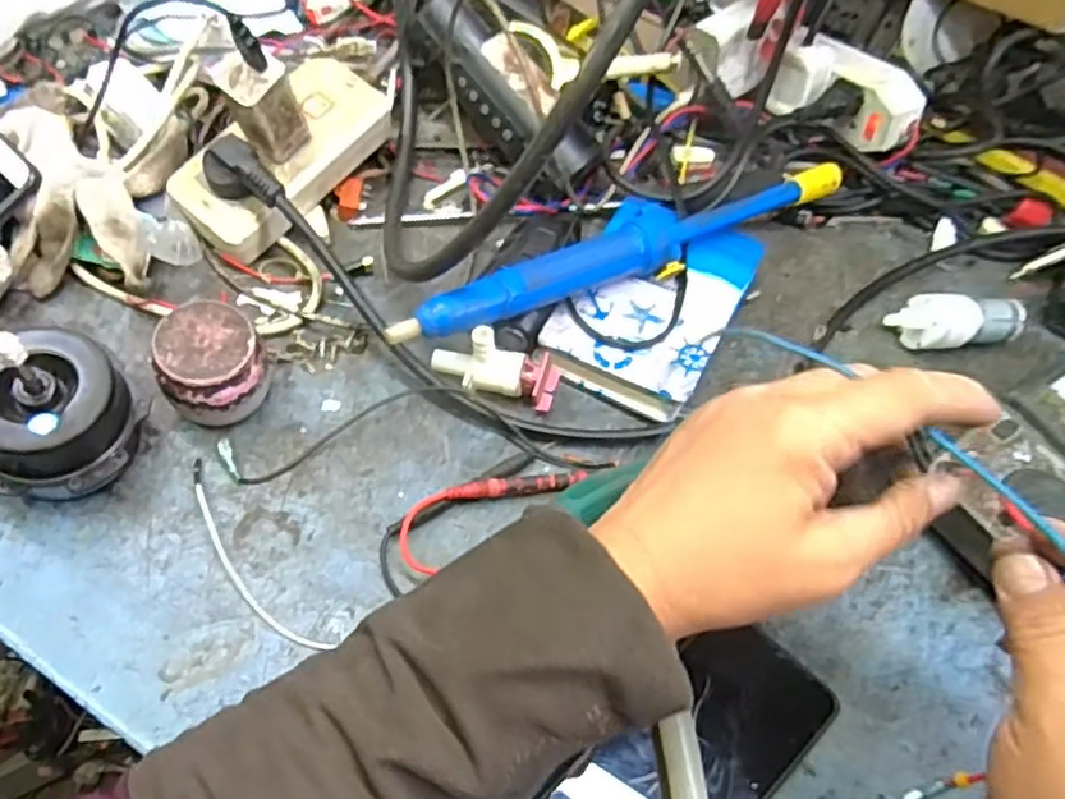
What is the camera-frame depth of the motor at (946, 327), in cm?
51.1
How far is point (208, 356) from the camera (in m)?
0.427
